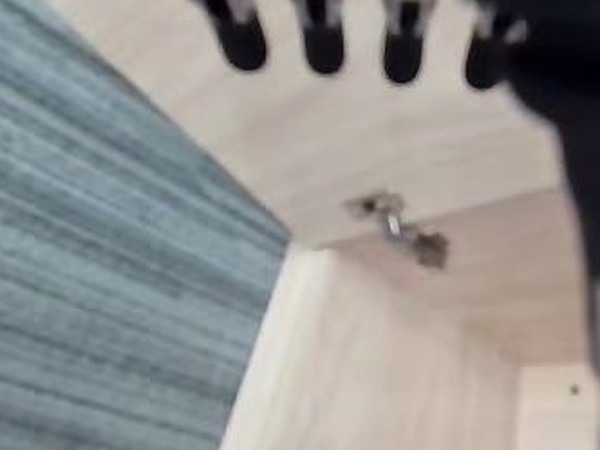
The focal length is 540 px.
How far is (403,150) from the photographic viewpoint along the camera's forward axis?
357mm

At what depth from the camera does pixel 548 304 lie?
472 millimetres

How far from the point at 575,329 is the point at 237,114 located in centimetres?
37.7

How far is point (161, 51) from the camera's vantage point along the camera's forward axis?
1.290 ft

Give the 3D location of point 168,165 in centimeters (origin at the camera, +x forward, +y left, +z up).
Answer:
(50.6, 11.3, 5.5)

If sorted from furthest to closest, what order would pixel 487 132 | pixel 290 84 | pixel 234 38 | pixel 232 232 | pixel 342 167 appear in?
pixel 232 232 > pixel 342 167 > pixel 290 84 > pixel 487 132 > pixel 234 38

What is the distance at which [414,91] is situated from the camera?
1.018 feet

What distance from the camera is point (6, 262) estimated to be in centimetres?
42.5

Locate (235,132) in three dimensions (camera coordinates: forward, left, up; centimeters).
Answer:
(43.1, 4.8, 7.3)

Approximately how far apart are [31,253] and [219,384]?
0.595ft

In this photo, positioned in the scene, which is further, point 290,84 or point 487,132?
point 290,84

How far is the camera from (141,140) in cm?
49.5

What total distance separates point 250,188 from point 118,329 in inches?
5.85

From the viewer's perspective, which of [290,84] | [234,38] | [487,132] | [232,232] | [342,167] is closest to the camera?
[234,38]

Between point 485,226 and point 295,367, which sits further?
point 295,367

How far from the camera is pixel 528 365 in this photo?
25.57 inches

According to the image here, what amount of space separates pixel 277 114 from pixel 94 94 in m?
0.178

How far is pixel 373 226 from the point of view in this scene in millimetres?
450

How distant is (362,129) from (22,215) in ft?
0.837

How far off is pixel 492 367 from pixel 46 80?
20.75 inches

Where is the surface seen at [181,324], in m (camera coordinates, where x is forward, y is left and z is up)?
(0.491, 0.096, -0.081)

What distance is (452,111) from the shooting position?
30.9cm

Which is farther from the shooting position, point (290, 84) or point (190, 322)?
point (190, 322)
